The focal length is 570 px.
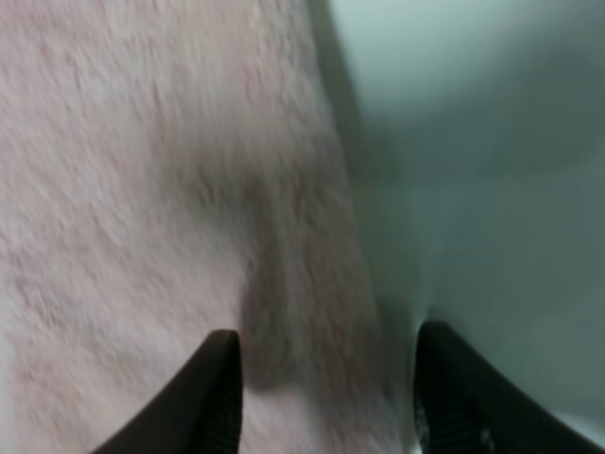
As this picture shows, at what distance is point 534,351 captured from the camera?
115mm

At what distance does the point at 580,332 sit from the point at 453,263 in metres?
0.027

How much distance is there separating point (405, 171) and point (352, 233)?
0.017 meters

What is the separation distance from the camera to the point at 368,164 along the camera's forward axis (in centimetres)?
12.2

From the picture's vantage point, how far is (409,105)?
4.56 inches

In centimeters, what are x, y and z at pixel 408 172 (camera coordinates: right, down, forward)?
(2.2, -1.1, 11.9)

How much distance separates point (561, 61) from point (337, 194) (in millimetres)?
48

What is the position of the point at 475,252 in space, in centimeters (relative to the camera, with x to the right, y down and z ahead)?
(3.5, 0.5, 11.6)

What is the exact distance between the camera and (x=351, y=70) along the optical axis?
11.9 centimetres

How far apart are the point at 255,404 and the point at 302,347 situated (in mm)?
19

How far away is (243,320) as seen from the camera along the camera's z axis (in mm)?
130

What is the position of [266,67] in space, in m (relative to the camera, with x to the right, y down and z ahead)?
(-0.007, -0.031, 0.115)

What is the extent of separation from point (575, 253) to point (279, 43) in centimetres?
6.9

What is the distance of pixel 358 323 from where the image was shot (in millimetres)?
123

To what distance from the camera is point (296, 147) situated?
118 millimetres

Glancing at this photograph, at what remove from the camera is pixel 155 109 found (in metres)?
0.129

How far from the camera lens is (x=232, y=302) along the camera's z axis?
0.428 ft

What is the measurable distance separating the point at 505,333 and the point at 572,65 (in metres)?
0.052
